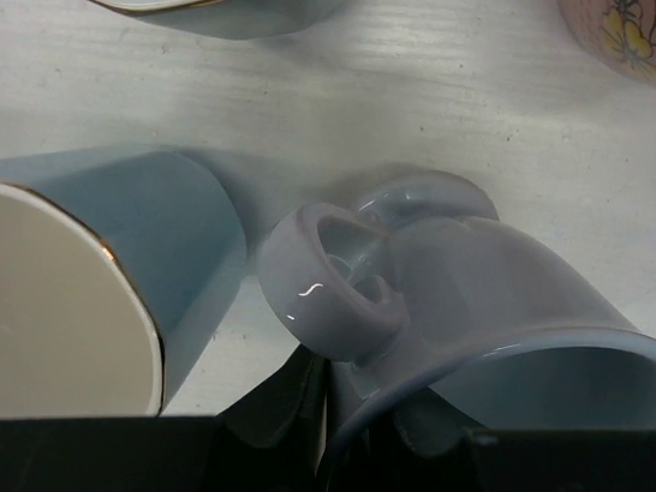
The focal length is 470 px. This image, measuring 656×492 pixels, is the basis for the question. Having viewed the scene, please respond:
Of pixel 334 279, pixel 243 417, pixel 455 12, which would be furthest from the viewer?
pixel 455 12

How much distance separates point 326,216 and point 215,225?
0.07 metres

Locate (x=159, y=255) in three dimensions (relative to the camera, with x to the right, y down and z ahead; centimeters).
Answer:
(-4.2, 0.2, 12.0)

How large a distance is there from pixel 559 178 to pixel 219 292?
0.14 metres

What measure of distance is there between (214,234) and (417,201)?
7.6cm

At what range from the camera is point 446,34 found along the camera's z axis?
18.1 centimetres

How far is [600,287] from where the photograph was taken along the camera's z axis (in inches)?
8.10

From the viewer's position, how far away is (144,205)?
12.7 centimetres

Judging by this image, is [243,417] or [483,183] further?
[483,183]

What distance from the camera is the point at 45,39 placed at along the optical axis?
7.75 inches

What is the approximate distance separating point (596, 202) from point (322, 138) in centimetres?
11.9

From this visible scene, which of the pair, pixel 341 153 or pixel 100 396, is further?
pixel 341 153

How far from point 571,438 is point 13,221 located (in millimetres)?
114

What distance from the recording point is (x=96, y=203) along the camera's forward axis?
0.11 metres

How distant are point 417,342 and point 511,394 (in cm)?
5.7

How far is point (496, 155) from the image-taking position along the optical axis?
0.633ft

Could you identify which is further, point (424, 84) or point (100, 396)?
point (424, 84)

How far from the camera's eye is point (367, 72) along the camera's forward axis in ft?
0.62

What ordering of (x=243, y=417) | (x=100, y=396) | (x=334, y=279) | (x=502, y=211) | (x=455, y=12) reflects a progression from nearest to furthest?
(x=243, y=417) → (x=334, y=279) → (x=100, y=396) → (x=455, y=12) → (x=502, y=211)

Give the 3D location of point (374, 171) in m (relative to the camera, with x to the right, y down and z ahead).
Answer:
(0.020, -0.032, 0.200)

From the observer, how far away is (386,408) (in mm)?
89

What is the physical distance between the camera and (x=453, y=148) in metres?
0.19

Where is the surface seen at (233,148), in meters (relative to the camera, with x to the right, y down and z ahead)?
(-0.040, -0.041, 0.203)
